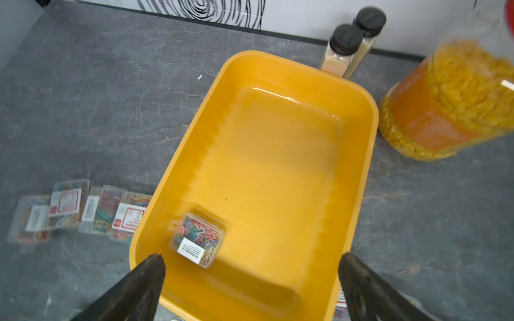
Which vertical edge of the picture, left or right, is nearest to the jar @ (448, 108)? right
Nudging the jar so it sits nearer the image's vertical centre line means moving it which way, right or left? left
